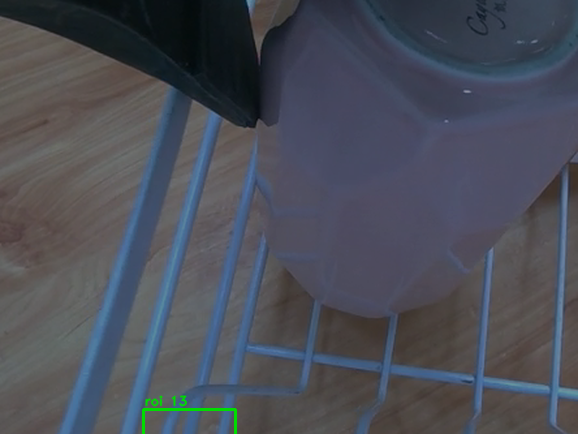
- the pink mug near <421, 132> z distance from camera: 10.1 cm
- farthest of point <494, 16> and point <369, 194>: point <369, 194>
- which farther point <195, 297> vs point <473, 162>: point <195, 297>
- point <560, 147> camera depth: 10.7 cm
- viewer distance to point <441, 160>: 10.7 cm
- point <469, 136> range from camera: 10.1 cm
